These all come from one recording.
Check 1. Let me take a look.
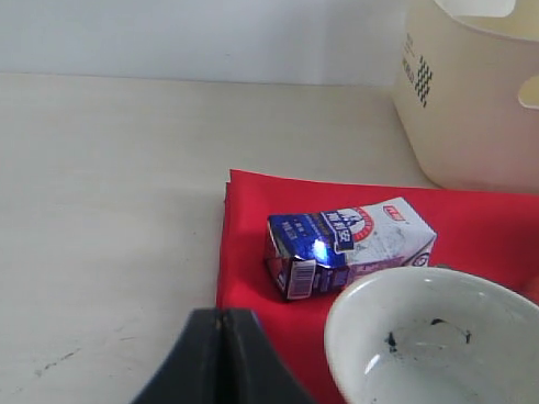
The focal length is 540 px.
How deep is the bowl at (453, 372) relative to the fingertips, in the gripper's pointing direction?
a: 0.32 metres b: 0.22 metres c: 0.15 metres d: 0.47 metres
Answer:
c: 0.15 metres
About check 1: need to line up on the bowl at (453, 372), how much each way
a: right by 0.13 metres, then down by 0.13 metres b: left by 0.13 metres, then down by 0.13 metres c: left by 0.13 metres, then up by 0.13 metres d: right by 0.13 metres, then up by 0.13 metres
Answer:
a: right by 0.13 metres, then down by 0.13 metres
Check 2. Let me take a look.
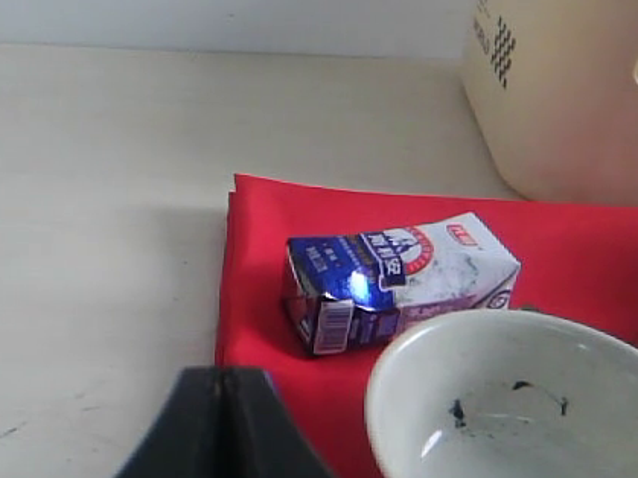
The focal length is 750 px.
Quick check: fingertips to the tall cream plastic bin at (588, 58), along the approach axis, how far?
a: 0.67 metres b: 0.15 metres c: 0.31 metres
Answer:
c: 0.31 metres
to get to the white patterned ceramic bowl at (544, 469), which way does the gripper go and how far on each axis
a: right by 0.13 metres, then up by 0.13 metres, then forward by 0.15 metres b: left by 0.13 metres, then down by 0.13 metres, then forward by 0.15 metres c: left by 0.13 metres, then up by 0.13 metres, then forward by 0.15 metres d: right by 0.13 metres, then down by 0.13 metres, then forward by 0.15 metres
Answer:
d: right by 0.13 metres, then down by 0.13 metres, then forward by 0.15 metres
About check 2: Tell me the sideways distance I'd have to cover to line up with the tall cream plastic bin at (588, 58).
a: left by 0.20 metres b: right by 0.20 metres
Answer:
b: right by 0.20 metres
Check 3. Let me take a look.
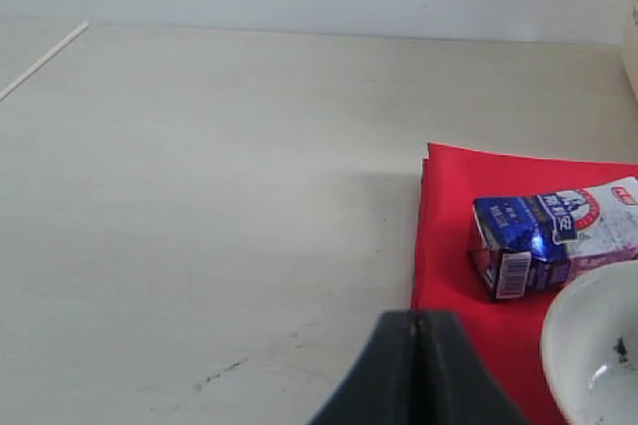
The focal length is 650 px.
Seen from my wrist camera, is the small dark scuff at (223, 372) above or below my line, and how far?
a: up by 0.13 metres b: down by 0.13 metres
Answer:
b: down by 0.13 metres
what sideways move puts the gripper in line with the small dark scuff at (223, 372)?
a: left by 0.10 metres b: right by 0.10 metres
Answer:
a: left by 0.10 metres
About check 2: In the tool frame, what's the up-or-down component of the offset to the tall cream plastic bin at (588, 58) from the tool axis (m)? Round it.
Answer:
Up by 0.01 metres.
